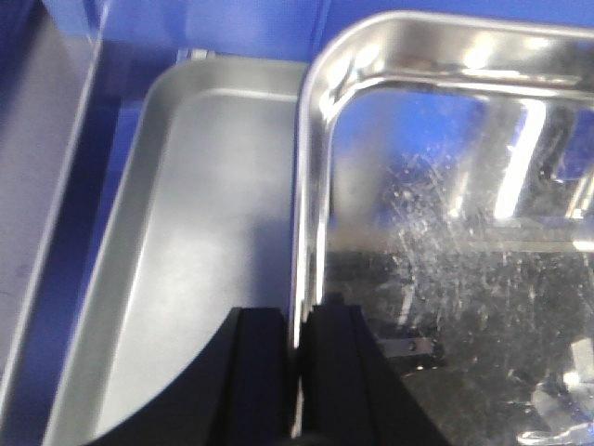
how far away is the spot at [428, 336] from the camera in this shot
about 15.7 centimetres

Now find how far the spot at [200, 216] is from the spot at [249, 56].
about 8.7 centimetres

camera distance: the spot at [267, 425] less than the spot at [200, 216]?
yes

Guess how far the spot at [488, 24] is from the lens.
about 17.0 centimetres

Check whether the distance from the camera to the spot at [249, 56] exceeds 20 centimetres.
yes

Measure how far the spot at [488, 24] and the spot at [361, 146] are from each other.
about 6.3 centimetres

